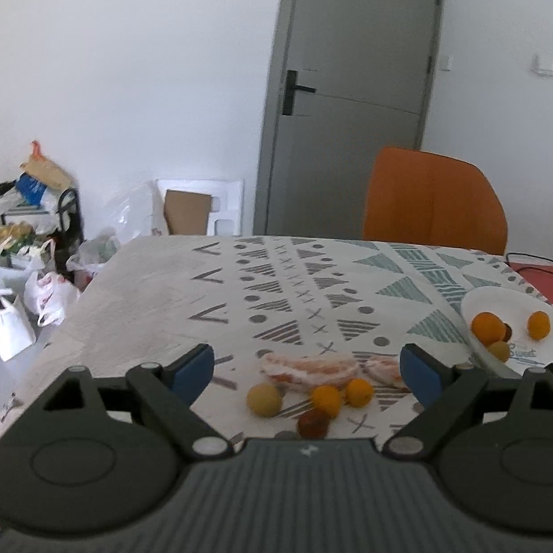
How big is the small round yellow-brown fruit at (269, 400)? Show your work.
Physical span ≈ 2.8 cm
Edge pixels: (246, 400), (282, 400)
Span in pixels = 282 - 246 = 36 px
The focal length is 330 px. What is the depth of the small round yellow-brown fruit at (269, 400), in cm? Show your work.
Distance from the camera = focal length × physical span / span in pixels = 330 × 2.8 / 36 = 25.7 cm
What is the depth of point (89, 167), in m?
1.430
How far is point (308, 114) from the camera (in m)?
1.561
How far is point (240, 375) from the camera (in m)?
0.278
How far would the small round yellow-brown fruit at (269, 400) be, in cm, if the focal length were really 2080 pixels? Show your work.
Distance from the camera = focal length × physical span / span in pixels = 2080 × 2.8 / 36 = 161.8 cm
